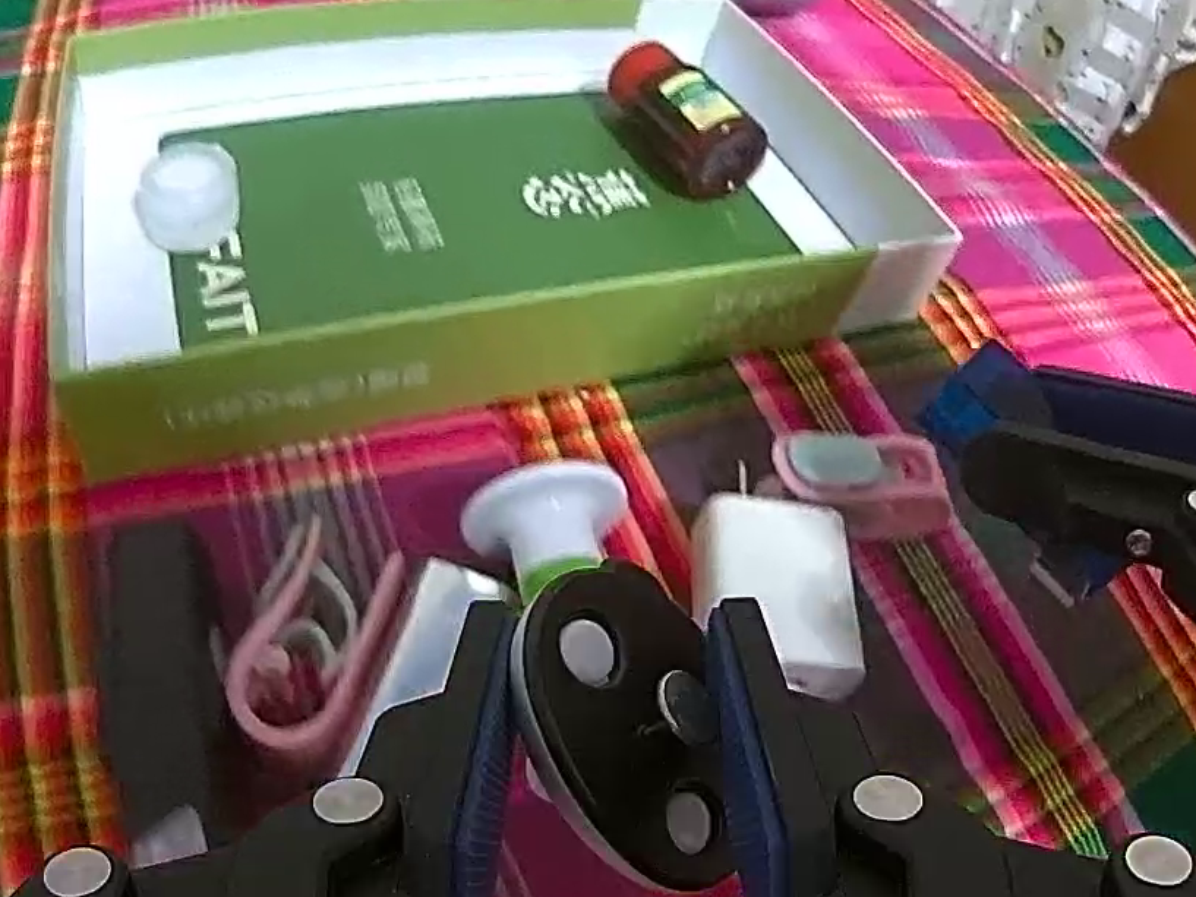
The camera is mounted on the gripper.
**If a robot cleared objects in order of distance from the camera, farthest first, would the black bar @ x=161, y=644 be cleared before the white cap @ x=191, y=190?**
no

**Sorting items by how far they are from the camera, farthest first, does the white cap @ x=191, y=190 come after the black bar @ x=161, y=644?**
no

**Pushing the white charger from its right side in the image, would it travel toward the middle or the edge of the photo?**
the middle

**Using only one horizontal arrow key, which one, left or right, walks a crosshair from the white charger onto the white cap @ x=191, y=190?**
left

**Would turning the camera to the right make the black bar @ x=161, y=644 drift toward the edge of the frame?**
yes

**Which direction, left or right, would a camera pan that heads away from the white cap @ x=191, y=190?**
right

